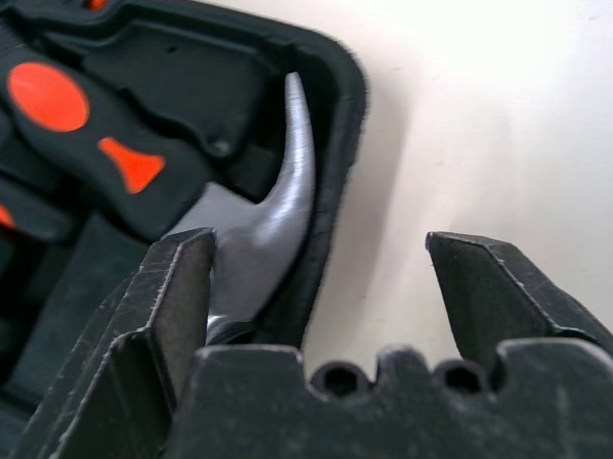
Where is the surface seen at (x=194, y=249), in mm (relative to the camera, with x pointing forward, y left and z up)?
(88, 24, -4)

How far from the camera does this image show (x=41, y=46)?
14.2 centimetres

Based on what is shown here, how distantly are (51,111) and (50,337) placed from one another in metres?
0.069

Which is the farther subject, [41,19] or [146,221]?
[41,19]

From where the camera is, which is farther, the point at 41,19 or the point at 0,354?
the point at 41,19

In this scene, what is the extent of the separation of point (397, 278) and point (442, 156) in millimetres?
42

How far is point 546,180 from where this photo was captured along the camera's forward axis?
0.123m

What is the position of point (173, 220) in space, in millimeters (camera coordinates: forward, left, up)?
(113, 38, 3)

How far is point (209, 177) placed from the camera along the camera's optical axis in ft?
0.384

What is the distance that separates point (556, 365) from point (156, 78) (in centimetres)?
13.2

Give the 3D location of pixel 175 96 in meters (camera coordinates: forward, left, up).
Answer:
(0.128, 0.042, 0.043)

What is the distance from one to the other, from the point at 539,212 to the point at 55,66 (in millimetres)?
159

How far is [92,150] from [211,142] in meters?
0.036

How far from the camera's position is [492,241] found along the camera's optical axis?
0.271 ft

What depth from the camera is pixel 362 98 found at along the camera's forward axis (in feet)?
0.376

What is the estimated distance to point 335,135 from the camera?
113mm

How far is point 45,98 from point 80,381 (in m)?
0.108

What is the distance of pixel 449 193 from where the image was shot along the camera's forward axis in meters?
0.126

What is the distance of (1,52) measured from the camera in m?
0.133

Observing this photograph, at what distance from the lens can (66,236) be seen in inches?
4.83
